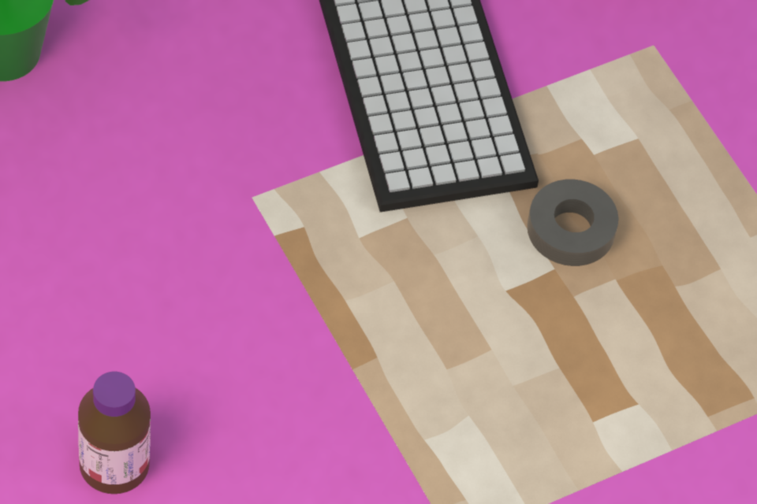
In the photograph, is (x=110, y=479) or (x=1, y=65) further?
(x=1, y=65)

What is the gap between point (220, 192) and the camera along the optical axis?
2309 millimetres

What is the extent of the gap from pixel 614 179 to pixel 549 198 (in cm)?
6.8

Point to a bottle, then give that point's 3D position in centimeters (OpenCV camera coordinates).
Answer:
(113, 435), at (-19.0, 13.1, 208.8)

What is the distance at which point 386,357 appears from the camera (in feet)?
7.335

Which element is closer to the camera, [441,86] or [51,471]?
[51,471]

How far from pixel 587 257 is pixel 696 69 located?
0.732 ft

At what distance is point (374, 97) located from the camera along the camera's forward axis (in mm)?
2351

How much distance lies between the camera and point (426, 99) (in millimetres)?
2353

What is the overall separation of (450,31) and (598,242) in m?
0.235

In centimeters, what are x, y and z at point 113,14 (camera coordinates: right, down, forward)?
(-21.9, -19.6, 239.9)

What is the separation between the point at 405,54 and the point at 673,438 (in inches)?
15.68

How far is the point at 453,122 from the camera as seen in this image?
234.6 cm

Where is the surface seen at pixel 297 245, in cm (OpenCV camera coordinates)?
(-6.3, -0.5, 228.7)

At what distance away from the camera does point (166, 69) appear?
2.372 metres

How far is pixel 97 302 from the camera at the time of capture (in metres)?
2.244

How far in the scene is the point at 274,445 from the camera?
2.186 metres
